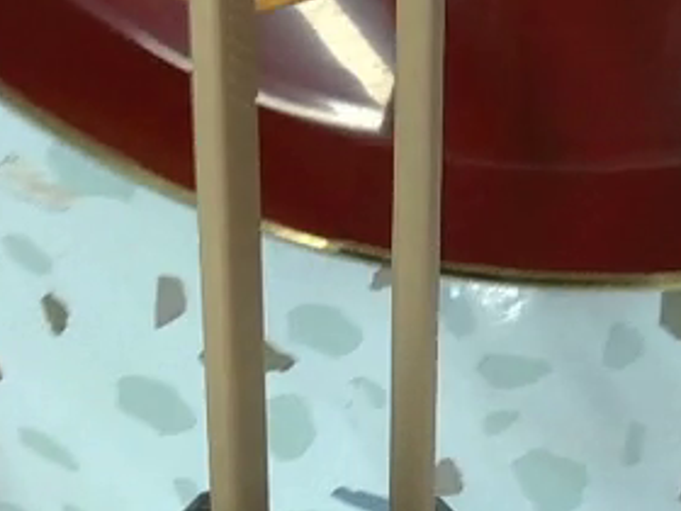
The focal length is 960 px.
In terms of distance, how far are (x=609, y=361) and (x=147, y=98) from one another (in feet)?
0.33

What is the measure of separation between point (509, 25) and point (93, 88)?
0.07m

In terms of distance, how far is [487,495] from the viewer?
0.21 m

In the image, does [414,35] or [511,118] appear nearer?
[414,35]

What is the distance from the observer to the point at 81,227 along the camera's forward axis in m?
0.20

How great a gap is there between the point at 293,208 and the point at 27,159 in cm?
6.6

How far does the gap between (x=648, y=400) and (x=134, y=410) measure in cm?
11.4

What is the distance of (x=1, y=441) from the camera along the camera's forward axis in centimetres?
23.5

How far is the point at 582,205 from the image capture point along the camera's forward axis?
0.16 metres

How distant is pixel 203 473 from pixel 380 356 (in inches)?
2.29

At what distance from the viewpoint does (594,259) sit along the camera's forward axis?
15.3 centimetres

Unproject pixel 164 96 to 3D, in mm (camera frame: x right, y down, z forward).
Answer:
(-30, -27, 170)

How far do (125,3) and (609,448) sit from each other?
12.7cm

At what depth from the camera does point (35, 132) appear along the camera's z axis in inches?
7.58

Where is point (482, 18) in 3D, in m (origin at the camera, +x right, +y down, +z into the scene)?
(0.023, -0.037, 0.159)

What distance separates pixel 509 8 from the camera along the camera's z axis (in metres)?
0.16

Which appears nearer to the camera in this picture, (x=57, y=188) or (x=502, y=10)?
(x=502, y=10)

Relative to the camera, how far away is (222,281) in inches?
4.59

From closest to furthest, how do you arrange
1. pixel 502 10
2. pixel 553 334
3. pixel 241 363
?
pixel 241 363 → pixel 502 10 → pixel 553 334

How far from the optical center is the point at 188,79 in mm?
173

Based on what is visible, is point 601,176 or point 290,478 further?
point 290,478

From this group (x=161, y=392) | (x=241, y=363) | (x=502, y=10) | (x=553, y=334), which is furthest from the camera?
(x=161, y=392)

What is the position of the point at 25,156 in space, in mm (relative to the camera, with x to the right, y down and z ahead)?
(-63, -19, 196)
